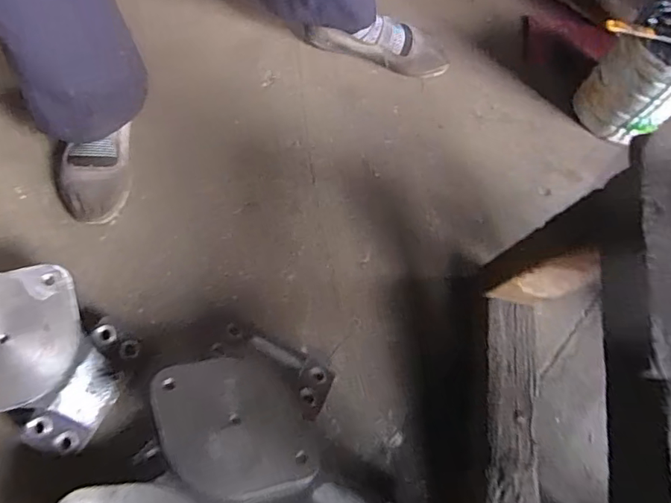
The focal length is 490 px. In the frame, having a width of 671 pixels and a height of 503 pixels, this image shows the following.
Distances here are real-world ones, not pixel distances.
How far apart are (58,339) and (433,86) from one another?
652mm

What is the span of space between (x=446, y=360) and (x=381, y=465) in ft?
0.480

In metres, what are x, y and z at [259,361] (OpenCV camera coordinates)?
(-0.083, 0.118, 0.529)

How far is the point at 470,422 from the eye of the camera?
0.595 metres

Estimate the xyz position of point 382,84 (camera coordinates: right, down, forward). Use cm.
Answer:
(7.3, -26.5, 77.5)

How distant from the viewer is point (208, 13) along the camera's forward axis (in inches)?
30.21

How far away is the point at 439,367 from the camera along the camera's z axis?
2.031 feet

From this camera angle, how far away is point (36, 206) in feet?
1.977

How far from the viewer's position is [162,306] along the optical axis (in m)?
0.584

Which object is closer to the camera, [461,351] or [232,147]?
[461,351]

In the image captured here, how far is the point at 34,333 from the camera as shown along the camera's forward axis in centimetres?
48.8

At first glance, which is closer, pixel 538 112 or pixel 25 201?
pixel 25 201

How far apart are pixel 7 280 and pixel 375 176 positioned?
1.554 feet

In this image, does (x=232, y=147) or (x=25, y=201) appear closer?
(x=25, y=201)

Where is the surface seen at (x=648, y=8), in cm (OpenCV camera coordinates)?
(47.6, -37.4, 78.1)

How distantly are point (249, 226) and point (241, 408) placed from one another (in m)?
0.265

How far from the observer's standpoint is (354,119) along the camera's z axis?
74.4 centimetres

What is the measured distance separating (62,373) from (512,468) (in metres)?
0.465

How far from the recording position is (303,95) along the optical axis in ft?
2.424

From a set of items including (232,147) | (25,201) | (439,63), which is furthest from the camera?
(439,63)

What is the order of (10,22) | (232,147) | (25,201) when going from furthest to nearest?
(232,147)
(25,201)
(10,22)

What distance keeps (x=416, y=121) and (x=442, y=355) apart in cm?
35.8

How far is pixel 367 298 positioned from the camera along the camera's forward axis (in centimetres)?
64.1
